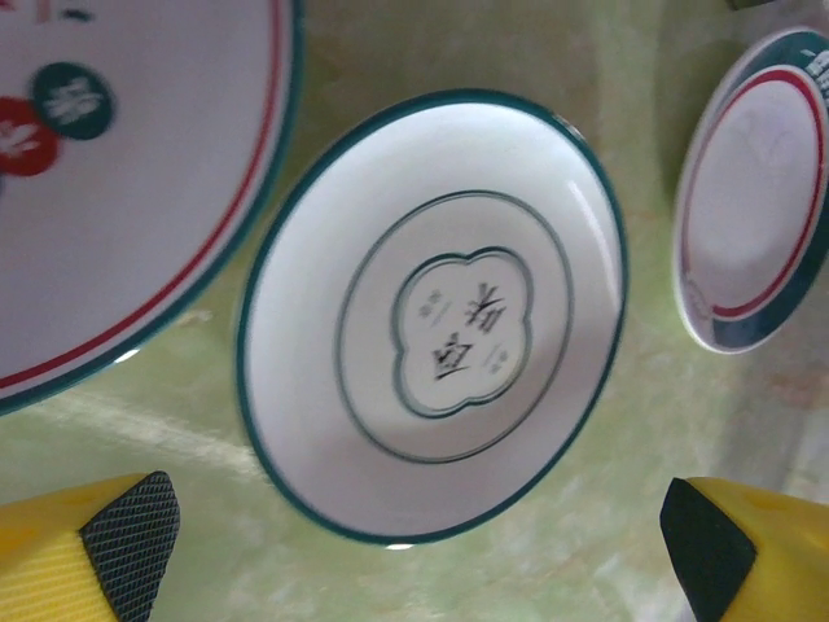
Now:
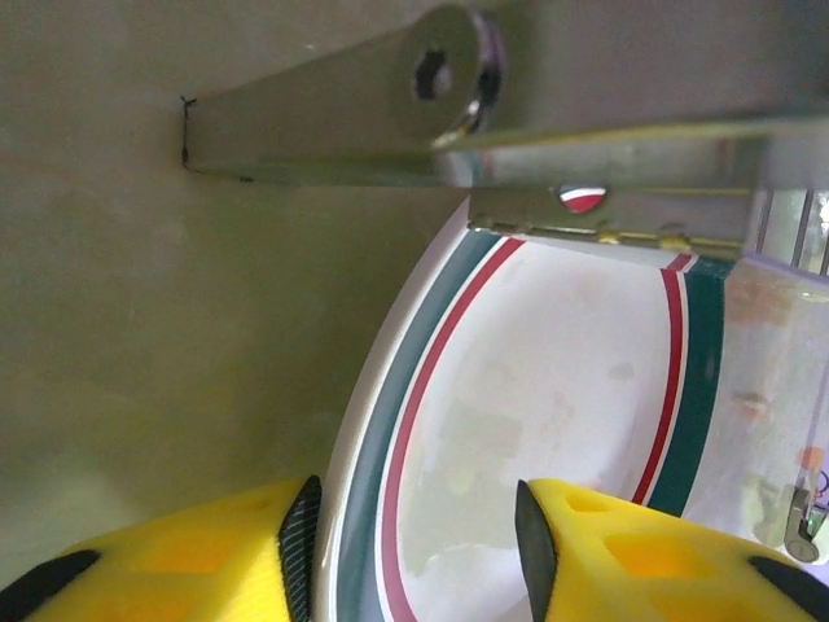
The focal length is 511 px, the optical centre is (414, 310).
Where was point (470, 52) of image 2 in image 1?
out of view
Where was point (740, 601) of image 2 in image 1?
on the gripper
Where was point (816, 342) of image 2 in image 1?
out of view
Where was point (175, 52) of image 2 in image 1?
out of view
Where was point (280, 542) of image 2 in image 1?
on the gripper
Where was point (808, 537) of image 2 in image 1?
out of view
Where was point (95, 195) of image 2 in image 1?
out of view
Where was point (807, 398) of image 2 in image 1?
out of view
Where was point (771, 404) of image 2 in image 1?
out of view
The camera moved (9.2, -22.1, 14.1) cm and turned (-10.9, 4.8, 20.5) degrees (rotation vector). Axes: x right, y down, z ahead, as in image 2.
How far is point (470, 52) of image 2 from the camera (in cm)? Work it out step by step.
Match in image 1: out of view, so can't triangulate
Estimated depth ≈ 3.2 cm
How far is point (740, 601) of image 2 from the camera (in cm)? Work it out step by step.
Match in image 1: it moves with the camera, so can't triangulate
Estimated depth ≈ 5.4 cm
